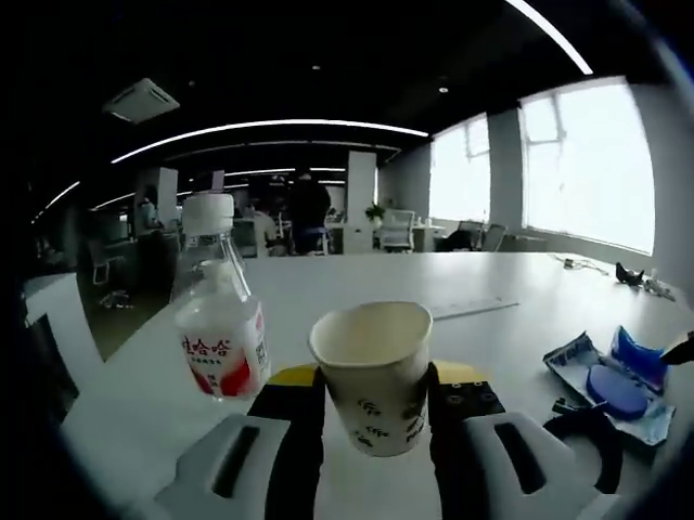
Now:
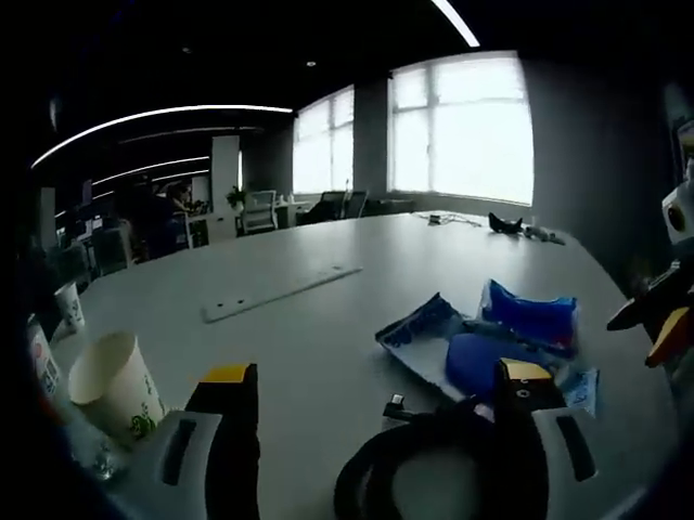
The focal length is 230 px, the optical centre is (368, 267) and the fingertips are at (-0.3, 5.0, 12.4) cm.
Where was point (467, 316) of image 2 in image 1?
[602, 353]
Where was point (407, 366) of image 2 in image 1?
[564, 381]
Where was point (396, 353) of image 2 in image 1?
[557, 371]
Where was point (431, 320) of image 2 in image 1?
[579, 351]
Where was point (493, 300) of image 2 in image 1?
[620, 343]
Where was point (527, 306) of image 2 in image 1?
[642, 350]
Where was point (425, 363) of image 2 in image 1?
[575, 380]
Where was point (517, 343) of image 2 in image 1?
[631, 379]
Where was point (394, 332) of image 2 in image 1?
[556, 356]
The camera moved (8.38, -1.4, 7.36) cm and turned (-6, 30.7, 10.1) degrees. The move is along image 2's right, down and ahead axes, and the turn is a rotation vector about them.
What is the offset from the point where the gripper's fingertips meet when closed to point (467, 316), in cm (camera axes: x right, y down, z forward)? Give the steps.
Match in image 1: (602, 353)
Lens distortion: too large to triangulate
Depth ≈ 24.2 cm
Right of the camera ≈ 11.4 cm
Down from the camera ≈ 5.7 cm
Offset = (right, down, depth) - fingertips = (11.4, 5.7, 24.2) - (-0.3, 5.0, 12.4) = (11.7, 0.7, 11.8) cm
If I closed now, would that point be between the fingertips? no
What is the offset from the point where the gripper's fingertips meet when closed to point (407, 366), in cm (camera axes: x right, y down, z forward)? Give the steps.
Match in image 1: (564, 381)
Lens distortion: too large to triangulate
Depth ≈ 17.9 cm
Right of the camera ≈ 3.3 cm
Down from the camera ≈ 8.4 cm
Offset = (right, down, depth) - fingertips = (3.3, 8.4, 17.9) - (-0.3, 5.0, 12.4) = (3.6, 3.4, 5.5) cm
If I closed now, would that point be between the fingertips? no
